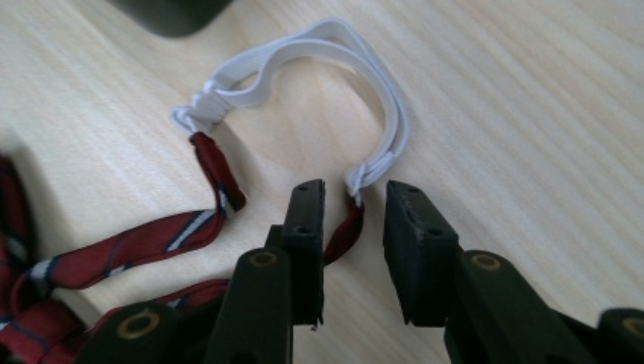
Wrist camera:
Operator: Depth estimate for the spot at pixel x=618, y=23, please.
Options: 4.5 inches | 2.8 inches
Robot: 4.5 inches
Operator: How far apart, point to point, are the spot at pixel x=403, y=67 and the spot at pixel x=447, y=179?
Options: 6.2 inches | 3.3 inches | 11.9 inches | 1.7 inches
Robot: 1.7 inches
Operator: Estimate the camera's range to the spot at pixel x=447, y=179.
Options: 2.2 inches | 4.6 inches
Robot: 4.6 inches
